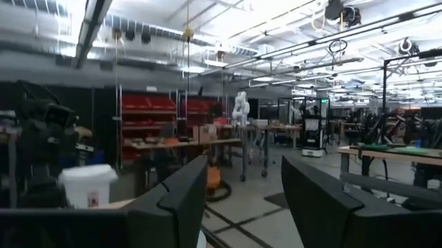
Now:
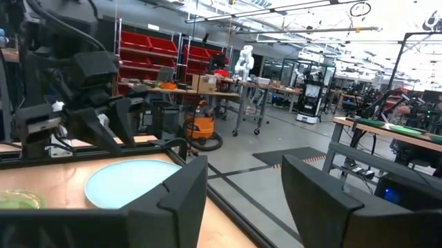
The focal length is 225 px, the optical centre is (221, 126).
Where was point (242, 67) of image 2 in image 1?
[239, 112]
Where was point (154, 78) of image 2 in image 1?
[156, 135]
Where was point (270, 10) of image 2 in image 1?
[256, 58]
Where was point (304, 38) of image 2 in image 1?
[293, 77]
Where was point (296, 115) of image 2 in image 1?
[301, 150]
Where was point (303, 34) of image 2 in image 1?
[291, 73]
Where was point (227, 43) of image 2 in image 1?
[222, 92]
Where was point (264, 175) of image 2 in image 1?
[279, 218]
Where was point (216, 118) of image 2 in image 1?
[221, 165]
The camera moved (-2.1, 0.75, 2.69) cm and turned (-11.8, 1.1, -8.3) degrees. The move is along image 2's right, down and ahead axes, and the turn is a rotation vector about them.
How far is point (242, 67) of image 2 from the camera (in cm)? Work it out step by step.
Same point in image 1: (239, 112)
Lens distortion: small
With the camera's turn undone = (239, 112) rotated by (11.8, -1.1, 8.3) degrees = (241, 67)
Disparity in x = 241 - 242 = -1 px, too small to triangulate
Depth: about 361.2 cm
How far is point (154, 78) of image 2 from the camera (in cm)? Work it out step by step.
Same point in image 1: (156, 135)
Lens distortion: small
With the camera's turn undone = (156, 135) rotated by (11.8, -1.1, 8.3) degrees = (153, 78)
Disparity in x = 153 - 154 = -1 px, too small to triangulate
Depth: about 401.0 cm
